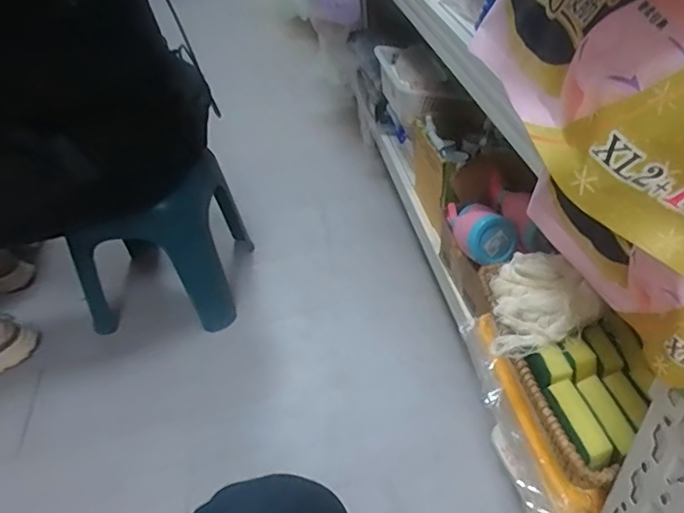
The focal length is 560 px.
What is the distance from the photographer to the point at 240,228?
137.3 centimetres

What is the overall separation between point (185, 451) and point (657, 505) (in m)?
0.79

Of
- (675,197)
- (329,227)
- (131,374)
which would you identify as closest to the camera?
(675,197)

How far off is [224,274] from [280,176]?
353 mm

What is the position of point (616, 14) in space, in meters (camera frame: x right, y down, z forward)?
(0.108, -0.095, 0.210)

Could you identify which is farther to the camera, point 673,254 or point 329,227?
point 329,227

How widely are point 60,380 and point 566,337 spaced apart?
97.1 cm

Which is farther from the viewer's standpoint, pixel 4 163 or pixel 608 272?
pixel 4 163

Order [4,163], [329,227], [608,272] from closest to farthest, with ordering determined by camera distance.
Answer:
[608,272] < [4,163] < [329,227]

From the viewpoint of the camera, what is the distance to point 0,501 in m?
1.04

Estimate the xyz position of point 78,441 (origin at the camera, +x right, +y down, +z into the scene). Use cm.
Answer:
(-46.7, 33.0, 107.4)

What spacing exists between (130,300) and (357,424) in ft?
2.00

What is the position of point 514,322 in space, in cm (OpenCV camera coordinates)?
(21.8, 8.4, 69.7)

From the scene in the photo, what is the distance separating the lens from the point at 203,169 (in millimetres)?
1165

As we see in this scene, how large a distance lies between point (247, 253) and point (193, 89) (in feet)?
1.54

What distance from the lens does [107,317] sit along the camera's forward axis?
1.27 m

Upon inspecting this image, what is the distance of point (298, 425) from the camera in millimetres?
1049

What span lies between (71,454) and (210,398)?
0.820 feet

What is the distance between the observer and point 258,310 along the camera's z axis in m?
1.26

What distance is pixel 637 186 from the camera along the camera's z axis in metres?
0.20

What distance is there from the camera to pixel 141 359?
3.822 ft

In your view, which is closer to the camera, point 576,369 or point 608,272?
point 608,272

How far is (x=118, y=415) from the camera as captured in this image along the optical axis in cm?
107.8
